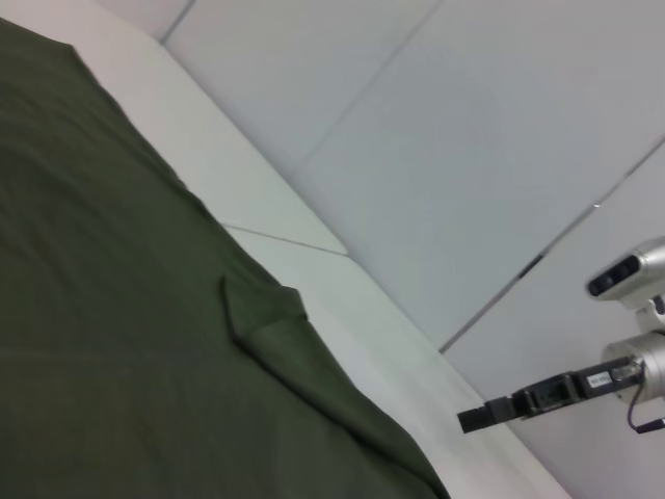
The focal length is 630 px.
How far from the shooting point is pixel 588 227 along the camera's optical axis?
799 mm

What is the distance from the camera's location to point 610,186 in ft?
2.593

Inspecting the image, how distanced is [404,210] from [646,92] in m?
0.336

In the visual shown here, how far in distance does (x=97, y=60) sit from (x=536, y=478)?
0.718 m

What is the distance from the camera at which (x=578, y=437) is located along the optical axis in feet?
2.586

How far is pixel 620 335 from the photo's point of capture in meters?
0.773

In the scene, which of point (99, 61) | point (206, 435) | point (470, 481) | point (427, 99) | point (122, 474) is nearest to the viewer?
point (122, 474)

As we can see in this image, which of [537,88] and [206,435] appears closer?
[206,435]

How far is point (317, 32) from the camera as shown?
39.28 inches

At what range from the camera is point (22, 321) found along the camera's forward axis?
12.50 inches

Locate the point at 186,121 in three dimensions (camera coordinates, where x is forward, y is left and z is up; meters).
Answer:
(0.855, 0.187, 0.179)

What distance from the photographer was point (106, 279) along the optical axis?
40.4 centimetres

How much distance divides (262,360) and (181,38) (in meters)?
0.830

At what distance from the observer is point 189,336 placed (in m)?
0.420

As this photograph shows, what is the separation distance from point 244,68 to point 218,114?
3.83 inches

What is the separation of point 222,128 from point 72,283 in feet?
2.086

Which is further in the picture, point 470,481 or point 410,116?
point 410,116

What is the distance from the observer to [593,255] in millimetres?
794

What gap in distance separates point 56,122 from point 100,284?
8.20 inches

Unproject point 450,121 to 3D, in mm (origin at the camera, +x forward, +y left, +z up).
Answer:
(891, -175, 186)

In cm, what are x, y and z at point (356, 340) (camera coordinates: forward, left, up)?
(66.9, -3.3, -9.2)

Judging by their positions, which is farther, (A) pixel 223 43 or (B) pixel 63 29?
(A) pixel 223 43

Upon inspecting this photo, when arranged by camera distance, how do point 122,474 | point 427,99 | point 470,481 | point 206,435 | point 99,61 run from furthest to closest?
1. point 427,99
2. point 99,61
3. point 470,481
4. point 206,435
5. point 122,474
